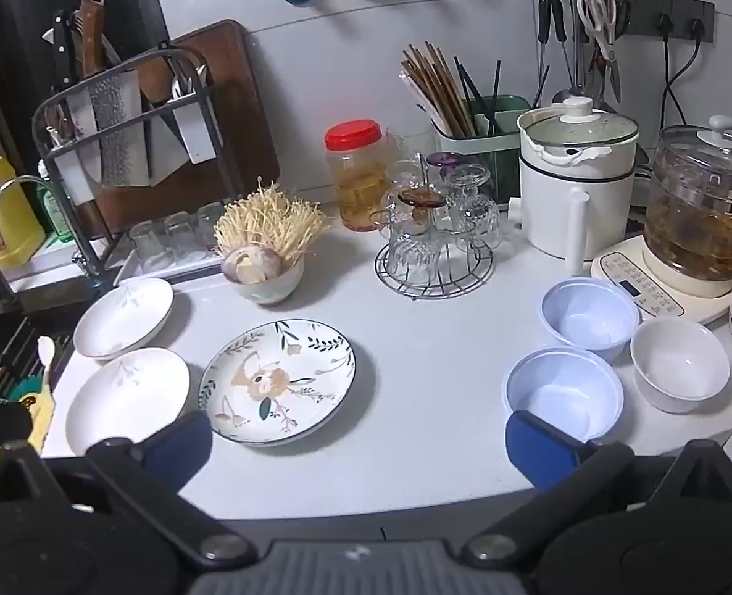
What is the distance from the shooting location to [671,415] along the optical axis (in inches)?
15.26

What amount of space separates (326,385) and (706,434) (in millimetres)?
420

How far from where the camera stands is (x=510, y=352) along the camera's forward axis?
0.504 metres

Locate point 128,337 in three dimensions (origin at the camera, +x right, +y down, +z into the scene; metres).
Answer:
(-0.369, 0.062, 0.645)

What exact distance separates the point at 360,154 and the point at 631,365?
0.500 metres

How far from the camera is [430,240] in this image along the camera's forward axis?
560mm

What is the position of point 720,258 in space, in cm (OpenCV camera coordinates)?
(41.7, -4.7, 41.9)

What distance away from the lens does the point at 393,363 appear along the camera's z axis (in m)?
0.522

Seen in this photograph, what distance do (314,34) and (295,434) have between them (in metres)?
0.608

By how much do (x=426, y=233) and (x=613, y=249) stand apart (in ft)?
0.861

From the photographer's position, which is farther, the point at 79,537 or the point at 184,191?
the point at 184,191

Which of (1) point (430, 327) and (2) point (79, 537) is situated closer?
(2) point (79, 537)

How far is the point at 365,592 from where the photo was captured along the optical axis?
46 mm

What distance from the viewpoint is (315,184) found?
82.4cm

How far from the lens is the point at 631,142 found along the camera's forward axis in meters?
0.492

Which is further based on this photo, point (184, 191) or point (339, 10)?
point (184, 191)

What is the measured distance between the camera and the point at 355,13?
0.639 m
